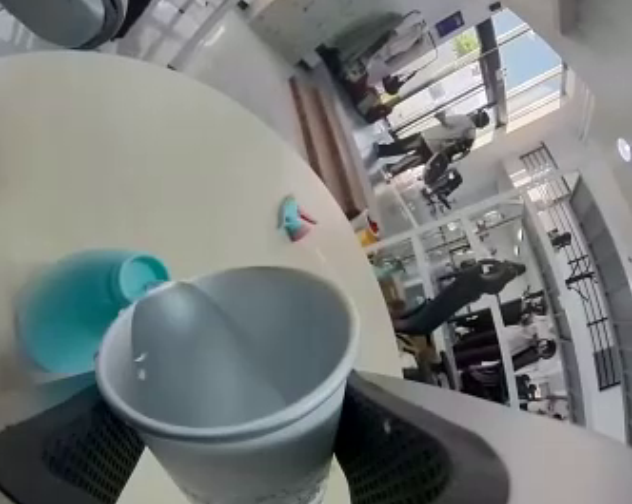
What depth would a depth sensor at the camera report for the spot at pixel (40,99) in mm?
170 millimetres
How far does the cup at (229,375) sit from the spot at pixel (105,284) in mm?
62 millimetres
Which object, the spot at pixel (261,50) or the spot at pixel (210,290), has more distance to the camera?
The spot at pixel (261,50)
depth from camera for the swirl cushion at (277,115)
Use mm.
Not in view
